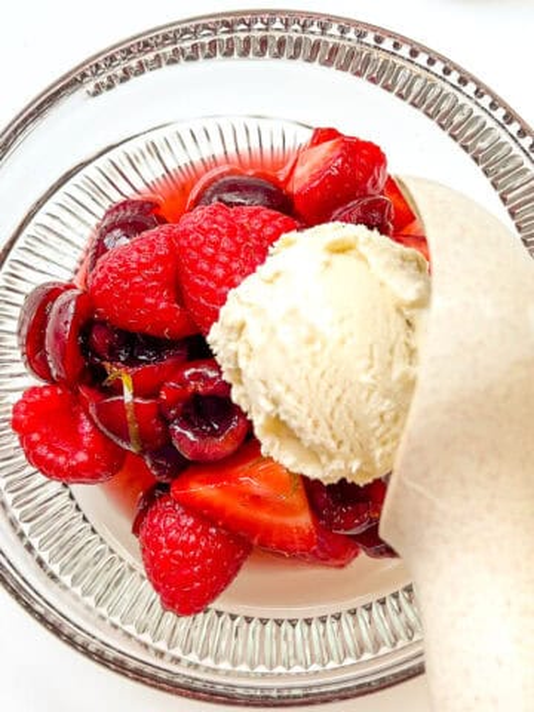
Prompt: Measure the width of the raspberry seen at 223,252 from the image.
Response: It measures about 2.6 centimetres.

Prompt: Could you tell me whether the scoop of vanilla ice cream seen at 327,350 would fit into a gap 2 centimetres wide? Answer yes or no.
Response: no

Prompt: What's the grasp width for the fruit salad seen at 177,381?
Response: 9.8 centimetres, roughly.

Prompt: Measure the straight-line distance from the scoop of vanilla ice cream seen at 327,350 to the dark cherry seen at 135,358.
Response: 6.0 centimetres or so.

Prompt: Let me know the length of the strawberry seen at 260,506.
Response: around 4.0 centimetres

